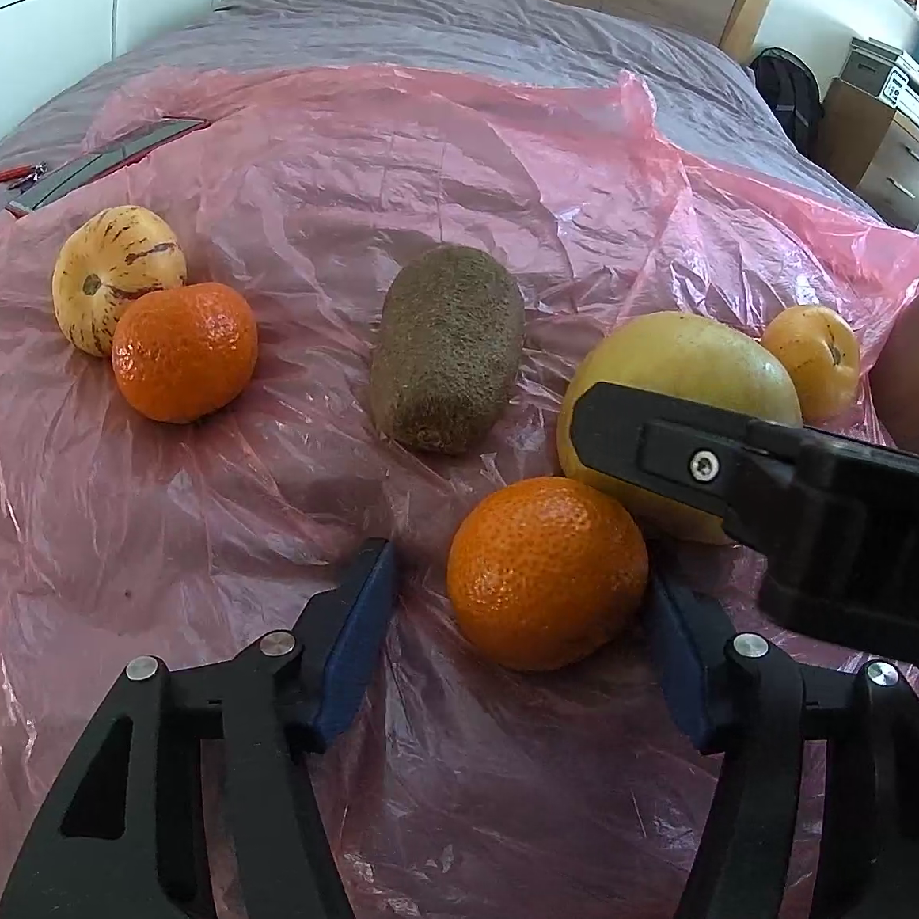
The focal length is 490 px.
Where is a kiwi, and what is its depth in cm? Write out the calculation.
Location: (453, 320)
Edge pixels: (380, 335), (518, 364)
Size in the image = sqrt((518 - 380)^2 + (364 - 335)^2) = 141 px
Physical size ≈ 3.9 cm
Depth = focal length * physical size / size in the image = 490 * 3.9 / 141 = 13.6 cm
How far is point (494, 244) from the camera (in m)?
0.175
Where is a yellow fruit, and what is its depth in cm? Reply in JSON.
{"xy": [699, 359], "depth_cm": 11.1}
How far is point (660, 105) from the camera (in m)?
0.576
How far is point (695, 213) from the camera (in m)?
0.231
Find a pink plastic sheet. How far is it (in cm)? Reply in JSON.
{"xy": [492, 799], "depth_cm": 8.3}
